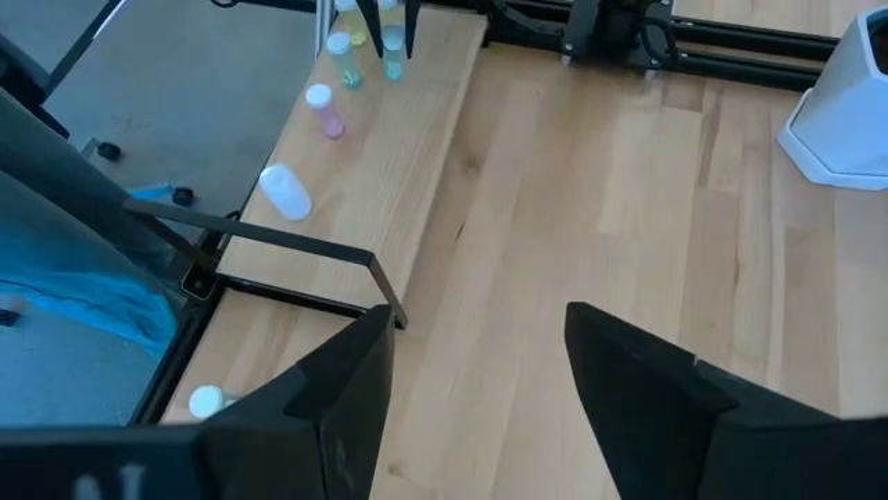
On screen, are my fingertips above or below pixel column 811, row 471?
The fingertips appear above pixel column 811, row 471 in the 2D image.

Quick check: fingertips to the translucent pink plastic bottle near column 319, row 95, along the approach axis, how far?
I'd say 38.9 centimeters.

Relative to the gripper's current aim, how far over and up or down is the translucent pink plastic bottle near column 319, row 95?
Needs 13.8 centimeters to the left and 4.0 centimeters up to point at the translucent pink plastic bottle near column 319, row 95.

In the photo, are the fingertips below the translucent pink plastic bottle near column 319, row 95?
Yes.

